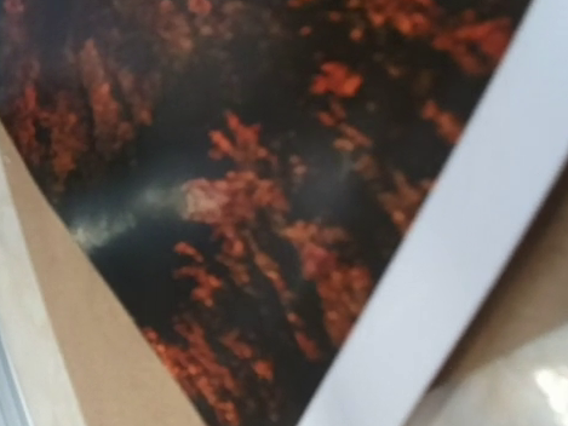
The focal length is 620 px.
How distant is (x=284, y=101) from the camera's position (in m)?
0.114

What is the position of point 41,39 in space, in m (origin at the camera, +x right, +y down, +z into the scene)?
(-0.083, -0.060, 0.199)

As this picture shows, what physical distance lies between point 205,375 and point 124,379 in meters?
0.046

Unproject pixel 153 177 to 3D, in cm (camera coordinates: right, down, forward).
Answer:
(-3.2, -0.9, 15.1)

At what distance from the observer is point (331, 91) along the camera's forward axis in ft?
0.343

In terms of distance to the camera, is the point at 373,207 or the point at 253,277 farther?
the point at 253,277

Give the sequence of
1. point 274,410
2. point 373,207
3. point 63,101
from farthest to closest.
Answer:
1. point 63,101
2. point 274,410
3. point 373,207

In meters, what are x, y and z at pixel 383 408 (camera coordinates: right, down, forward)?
(0.016, 0.031, 0.097)

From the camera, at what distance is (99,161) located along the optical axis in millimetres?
172

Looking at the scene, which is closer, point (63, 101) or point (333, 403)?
point (333, 403)

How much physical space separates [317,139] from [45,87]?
12.9 cm

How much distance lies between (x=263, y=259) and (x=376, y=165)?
3.4cm

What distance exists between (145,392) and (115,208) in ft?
0.171

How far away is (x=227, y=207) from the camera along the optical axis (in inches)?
5.08

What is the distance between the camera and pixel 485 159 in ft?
0.273

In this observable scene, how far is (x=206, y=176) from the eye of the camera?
13.4cm

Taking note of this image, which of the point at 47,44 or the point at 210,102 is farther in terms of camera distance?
the point at 47,44

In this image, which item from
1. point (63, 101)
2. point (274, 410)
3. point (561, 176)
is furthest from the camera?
point (63, 101)

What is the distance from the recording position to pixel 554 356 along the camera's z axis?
86 mm

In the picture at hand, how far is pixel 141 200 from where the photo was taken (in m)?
0.156

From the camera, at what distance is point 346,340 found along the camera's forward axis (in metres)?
0.105

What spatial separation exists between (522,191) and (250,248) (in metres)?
0.060

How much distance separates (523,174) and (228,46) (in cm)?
6.9
